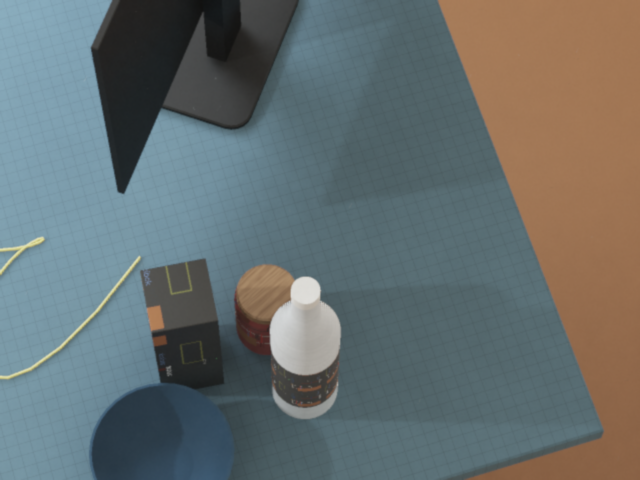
What's the camera depth reading for the bottle located at 305,352?
Answer: 2.2 m
Tell me the distance from the camera to the jar located at 260,304.
Answer: 2.4 m
For this image, determine the depth of the surface at 326,374.
Answer: 2.3 m
Camera-to-box located at 184,324 range?
Answer: 2.3 m
depth of the surface at 478,144
Answer: 2.6 m
Tell me the distance between the jar located at 260,304 and the surface at 630,159.
Answer: 1.2 m
